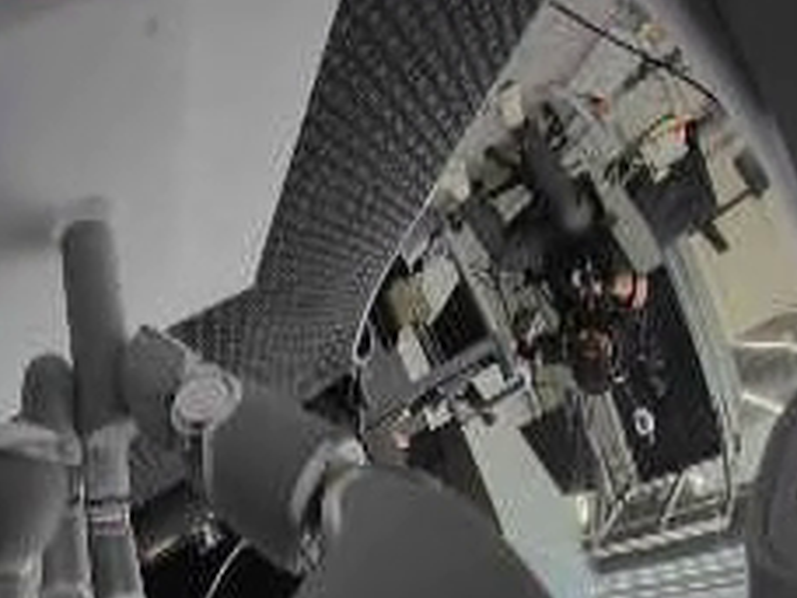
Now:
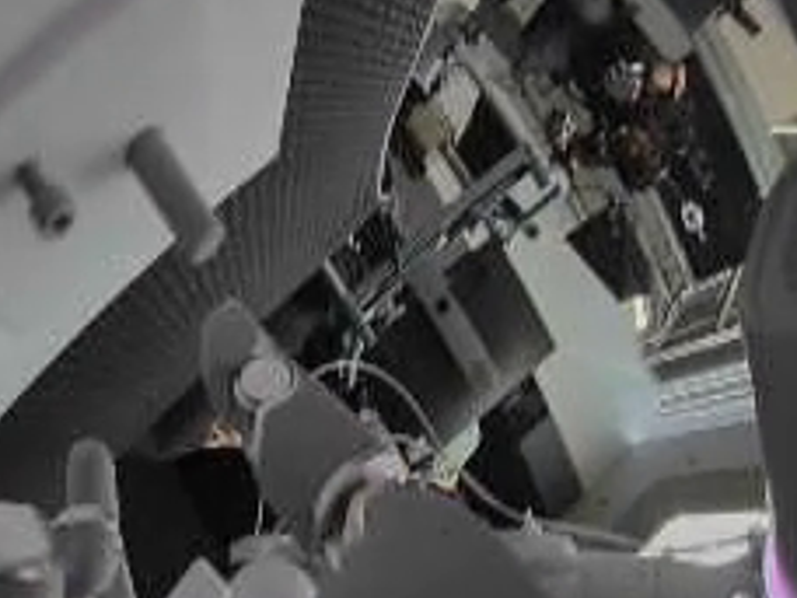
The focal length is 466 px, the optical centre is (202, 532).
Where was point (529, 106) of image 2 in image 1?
[501, 301]
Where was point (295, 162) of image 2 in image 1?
[269, 296]
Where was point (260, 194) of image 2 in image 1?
[222, 324]
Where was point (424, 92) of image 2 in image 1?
[408, 269]
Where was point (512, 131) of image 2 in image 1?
[483, 320]
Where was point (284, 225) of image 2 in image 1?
[249, 367]
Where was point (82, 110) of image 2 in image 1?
out of view
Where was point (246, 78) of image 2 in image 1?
[227, 176]
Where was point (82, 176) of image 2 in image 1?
out of view
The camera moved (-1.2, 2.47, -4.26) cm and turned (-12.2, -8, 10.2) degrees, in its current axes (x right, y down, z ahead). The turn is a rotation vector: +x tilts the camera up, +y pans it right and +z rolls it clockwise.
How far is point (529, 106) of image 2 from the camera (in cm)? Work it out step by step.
In image 1: (501, 301)
Lens distortion: too large to triangulate
Estimated depth: about 184.4 cm
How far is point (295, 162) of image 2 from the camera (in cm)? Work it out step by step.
In image 1: (269, 296)
Lens distortion: too large to triangulate
Estimated depth: about 27.8 cm
